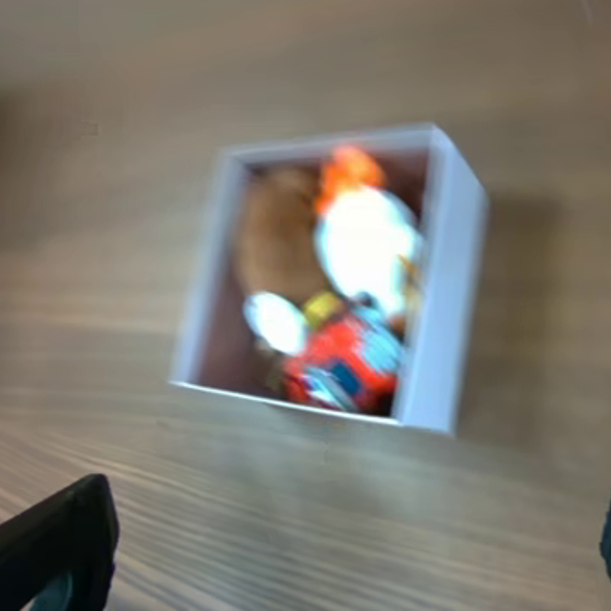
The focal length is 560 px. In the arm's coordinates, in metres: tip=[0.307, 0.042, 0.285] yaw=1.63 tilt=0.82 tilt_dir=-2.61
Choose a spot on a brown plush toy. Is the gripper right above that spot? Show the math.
Brown plush toy: at (278, 268)
Spot straight below the gripper: (579, 475)
Offset right in the picture: about -0.191 m
Offset up in the picture: about 0.146 m
Picture right, in the arm's axes = (cos(yaw), sin(yaw)) = (cos(1.63), sin(1.63)) = (-0.059, 0.998)
Picture up, in the arm's axes = (-sin(yaw), cos(yaw)) = (-0.998, -0.059)
Move = offset right * picture right + offset up * picture up = -0.191 * (-0.059, 0.998) + 0.146 * (-0.998, -0.059) = (-0.134, -0.199) m
Target = tip + move = (0.307, 0.042) + (-0.134, -0.199) = (0.173, -0.157) m
Length of the move = sqrt((-0.134)^2 + (-0.199)^2) = 0.240 m
Lined up (within 0.02 m)? 0.240 >= 0.02, so no
